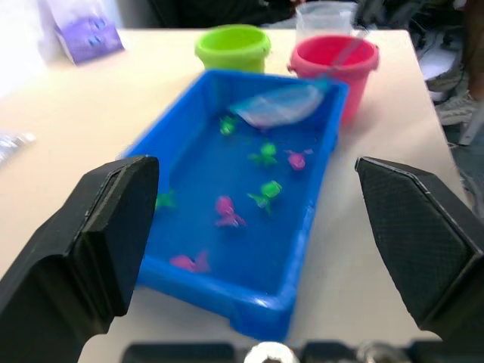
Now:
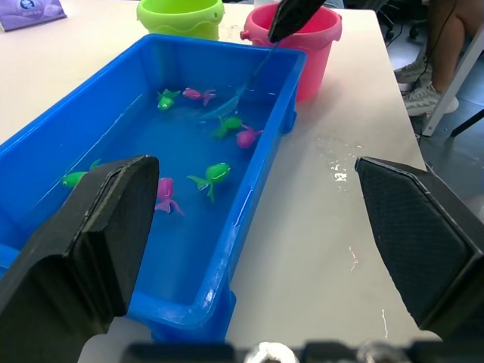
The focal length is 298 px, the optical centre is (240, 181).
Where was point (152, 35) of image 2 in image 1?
[210, 70]
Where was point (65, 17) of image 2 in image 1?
[123, 49]
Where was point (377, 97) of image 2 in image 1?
[413, 117]
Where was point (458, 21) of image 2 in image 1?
out of view
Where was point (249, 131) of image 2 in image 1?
[299, 153]
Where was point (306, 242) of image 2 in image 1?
[353, 251]
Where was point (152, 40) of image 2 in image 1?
[211, 75]
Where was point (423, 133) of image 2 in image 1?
[460, 142]
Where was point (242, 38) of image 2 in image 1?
[288, 69]
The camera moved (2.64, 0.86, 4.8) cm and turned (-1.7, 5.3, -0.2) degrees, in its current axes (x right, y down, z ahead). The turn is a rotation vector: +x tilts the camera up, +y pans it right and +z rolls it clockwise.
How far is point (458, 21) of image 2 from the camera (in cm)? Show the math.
Match in image 1: out of view, so can't triangulate
Depth by eye ≈ 106.7 cm
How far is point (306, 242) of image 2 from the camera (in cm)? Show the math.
Match in image 1: (353, 251)
Lens distortion: small
Corrected for the turn = (353, 251) rotated by (1.7, -5.3, 0.2) degrees = (322, 240)
Shift in x = 322 − 306 = 16 px
Pixels from centre = 322 − 240 = 82 px
Depth = (focal length × move right − pixels from centre × move ahead) / shift = (298 × 2.64 − 82 × 4.8) / 16 = (786.72 − 393.6) / 16 = 393.12 / 16 = 24.6 cm
